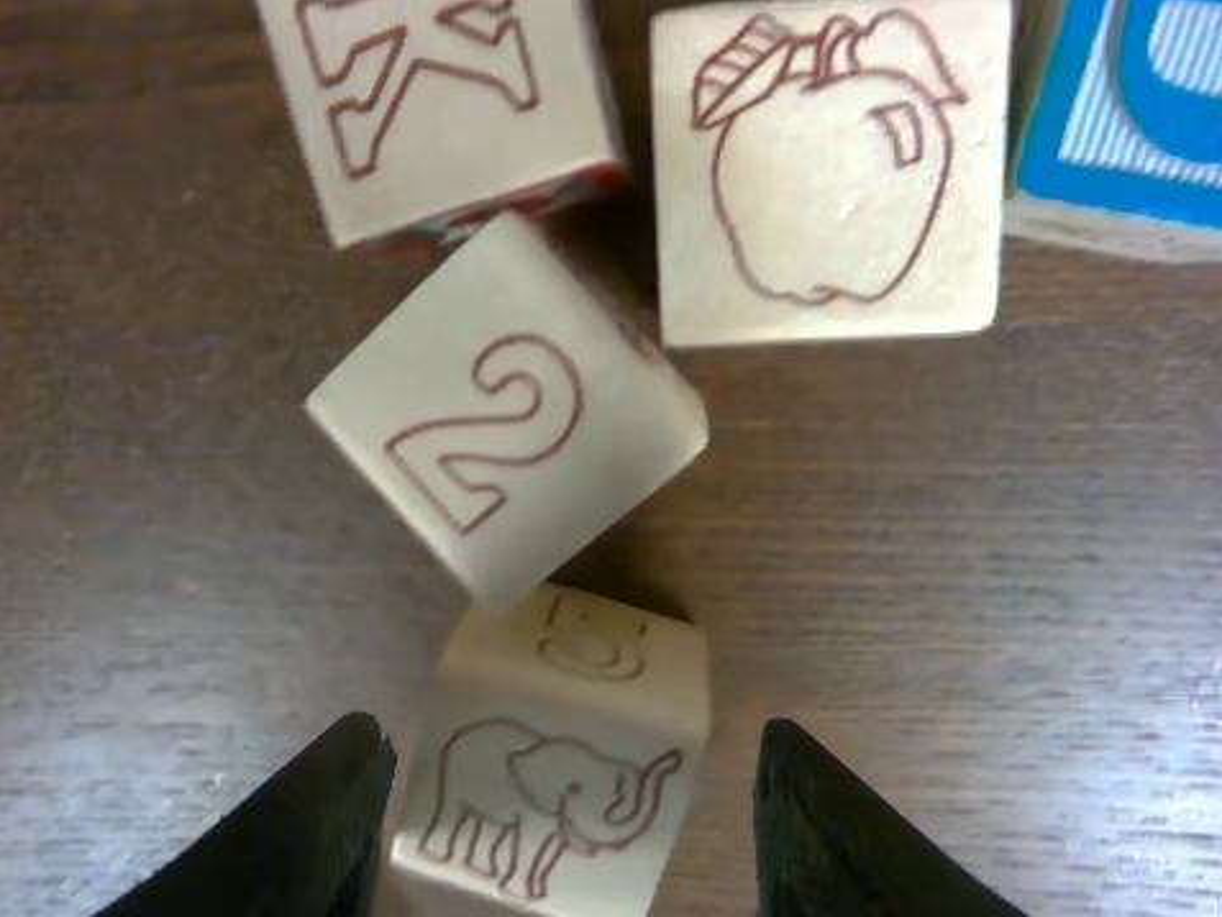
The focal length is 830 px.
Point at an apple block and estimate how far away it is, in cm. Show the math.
Location: (828, 160)
Edge pixels: (654, 171), (1002, 171)
Size in pixels = 1002 - 654 = 348 px
Physical size ≈ 3.1 cm
Distance = focal length * physical size / size in pixels = 830 * 3.1 / 348 = 7.4 cm
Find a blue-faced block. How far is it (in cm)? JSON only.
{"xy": [1200, 111], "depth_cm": 6.9}
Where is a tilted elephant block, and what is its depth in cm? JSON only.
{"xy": [549, 774], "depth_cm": 9.1}
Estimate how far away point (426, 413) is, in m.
0.085
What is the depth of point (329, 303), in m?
0.116
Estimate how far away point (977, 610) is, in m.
0.112
